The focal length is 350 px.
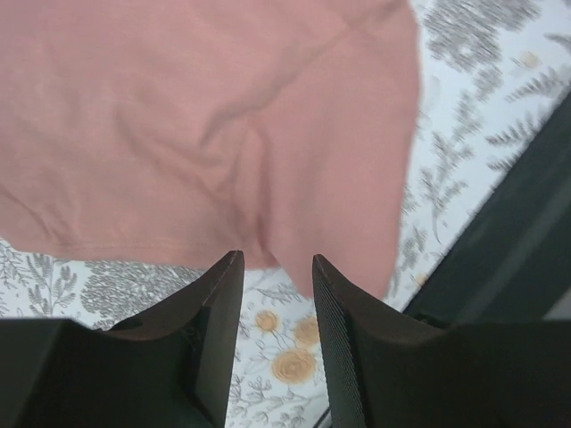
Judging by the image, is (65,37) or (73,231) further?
(73,231)

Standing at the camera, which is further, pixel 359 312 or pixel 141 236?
pixel 141 236

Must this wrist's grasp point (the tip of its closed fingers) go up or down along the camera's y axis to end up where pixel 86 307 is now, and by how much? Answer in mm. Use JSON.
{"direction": "down", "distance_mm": 54}

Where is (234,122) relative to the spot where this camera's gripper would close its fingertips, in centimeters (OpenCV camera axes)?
(-2.8, -8.1, 8.3)

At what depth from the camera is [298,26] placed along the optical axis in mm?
214

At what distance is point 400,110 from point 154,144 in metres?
0.17

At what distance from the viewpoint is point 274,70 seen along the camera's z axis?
22.3 cm

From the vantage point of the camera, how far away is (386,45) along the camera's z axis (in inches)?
8.74

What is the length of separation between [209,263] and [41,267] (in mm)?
126

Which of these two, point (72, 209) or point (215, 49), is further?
point (72, 209)

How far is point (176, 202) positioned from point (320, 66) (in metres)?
0.14

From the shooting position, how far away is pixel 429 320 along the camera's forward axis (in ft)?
1.01

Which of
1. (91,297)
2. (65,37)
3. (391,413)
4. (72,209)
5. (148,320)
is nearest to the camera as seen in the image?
(391,413)

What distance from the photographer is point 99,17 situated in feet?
0.67

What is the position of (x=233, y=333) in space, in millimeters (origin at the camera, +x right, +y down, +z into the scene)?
(-16, 42, 127)

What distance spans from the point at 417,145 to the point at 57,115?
0.24m

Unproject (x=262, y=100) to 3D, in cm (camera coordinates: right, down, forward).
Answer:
(-1.0, -7.7, 22.9)

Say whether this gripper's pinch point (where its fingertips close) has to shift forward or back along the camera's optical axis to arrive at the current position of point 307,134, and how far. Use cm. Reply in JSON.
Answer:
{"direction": "forward", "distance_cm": 9.0}

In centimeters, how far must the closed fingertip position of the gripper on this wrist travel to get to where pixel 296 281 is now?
12.6

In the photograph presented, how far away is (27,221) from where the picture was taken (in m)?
0.25

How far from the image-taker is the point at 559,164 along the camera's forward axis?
0.26 meters

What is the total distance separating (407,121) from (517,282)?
178 mm

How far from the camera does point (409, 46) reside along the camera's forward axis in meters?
0.22

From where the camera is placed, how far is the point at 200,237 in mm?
262

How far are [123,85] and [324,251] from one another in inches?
6.97

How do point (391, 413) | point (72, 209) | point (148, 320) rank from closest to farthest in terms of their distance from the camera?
1. point (391, 413)
2. point (148, 320)
3. point (72, 209)

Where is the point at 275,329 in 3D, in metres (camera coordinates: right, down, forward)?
(-0.003, 0.095, 0.297)
